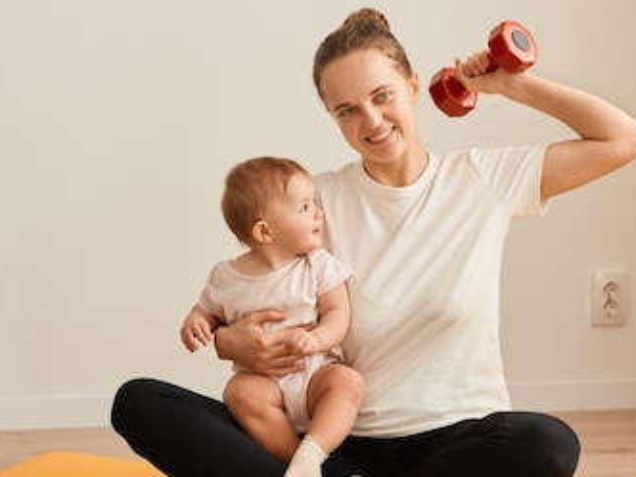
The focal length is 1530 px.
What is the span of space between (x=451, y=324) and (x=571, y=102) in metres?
0.37

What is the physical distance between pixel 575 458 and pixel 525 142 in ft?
4.84

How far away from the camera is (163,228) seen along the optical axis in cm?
335

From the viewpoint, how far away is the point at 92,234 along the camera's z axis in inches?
131

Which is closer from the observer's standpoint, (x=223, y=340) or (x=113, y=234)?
(x=223, y=340)

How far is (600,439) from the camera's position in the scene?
3.13 metres

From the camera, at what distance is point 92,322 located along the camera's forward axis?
3340 millimetres

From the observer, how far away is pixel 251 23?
336cm

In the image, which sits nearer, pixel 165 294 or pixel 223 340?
pixel 223 340

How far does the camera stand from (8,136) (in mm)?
3300

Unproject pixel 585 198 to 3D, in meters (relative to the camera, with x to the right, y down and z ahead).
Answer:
(0.62, -0.09, 3.50)

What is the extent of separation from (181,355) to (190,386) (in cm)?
8

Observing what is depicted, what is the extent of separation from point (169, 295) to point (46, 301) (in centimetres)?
26

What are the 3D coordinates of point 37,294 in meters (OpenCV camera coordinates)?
(-0.60, 0.12, 3.32)

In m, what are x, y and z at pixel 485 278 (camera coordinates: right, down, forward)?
(0.25, 0.06, 2.29)

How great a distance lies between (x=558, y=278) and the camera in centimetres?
351

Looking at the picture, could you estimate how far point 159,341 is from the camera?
11.0ft

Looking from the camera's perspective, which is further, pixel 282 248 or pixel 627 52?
pixel 627 52

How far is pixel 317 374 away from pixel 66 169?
126 cm

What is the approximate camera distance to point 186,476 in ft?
7.24
